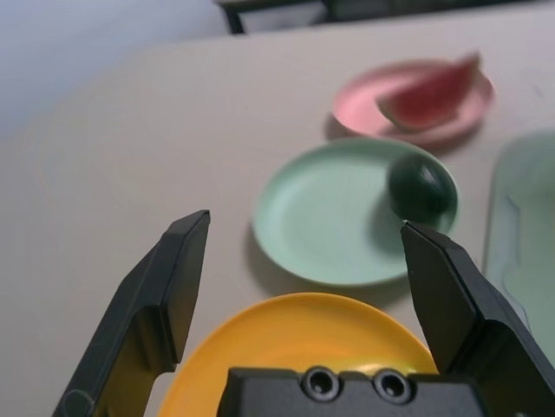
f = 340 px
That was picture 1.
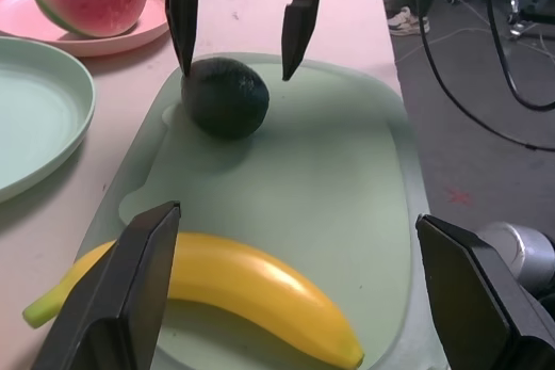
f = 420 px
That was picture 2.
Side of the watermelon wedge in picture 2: left.
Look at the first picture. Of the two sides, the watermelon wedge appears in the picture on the right.
